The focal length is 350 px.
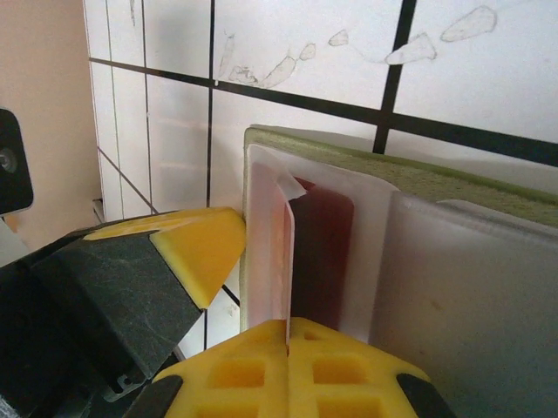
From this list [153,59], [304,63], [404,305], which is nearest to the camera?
[404,305]

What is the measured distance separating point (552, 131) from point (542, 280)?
27 millimetres

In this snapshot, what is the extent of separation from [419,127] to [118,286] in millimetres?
110

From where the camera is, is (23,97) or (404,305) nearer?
(404,305)

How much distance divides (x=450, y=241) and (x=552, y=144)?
0.084 ft

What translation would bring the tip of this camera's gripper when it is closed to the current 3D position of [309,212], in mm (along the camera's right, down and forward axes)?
(8, -34, 18)

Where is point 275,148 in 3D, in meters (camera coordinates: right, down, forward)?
(-0.001, -0.023, 0.121)

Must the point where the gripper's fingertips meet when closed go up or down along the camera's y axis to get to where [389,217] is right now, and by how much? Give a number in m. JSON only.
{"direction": "up", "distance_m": 0.033}

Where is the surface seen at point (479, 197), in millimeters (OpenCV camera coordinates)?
(41, -3, 69)

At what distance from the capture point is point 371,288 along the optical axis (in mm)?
94

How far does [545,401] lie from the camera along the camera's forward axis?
0.065 meters

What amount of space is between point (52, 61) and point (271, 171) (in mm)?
443

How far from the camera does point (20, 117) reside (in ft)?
1.412

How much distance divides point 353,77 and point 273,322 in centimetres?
6.9

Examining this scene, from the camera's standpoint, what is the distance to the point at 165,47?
0.197 meters

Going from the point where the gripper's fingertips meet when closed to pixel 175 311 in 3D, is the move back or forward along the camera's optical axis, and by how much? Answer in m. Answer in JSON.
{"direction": "forward", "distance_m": 0.034}

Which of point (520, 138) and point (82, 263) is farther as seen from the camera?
point (82, 263)

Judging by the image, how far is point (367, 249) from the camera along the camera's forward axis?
9.3 centimetres

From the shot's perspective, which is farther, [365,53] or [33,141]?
[33,141]

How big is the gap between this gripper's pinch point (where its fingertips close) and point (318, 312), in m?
0.026

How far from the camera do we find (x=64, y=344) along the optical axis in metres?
0.126

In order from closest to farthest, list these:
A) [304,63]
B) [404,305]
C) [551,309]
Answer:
[551,309]
[404,305]
[304,63]

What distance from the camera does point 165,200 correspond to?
23.9cm

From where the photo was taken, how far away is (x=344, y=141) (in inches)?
3.92

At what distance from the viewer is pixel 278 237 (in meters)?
0.134

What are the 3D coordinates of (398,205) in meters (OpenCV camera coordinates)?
(0.029, -0.002, 0.083)
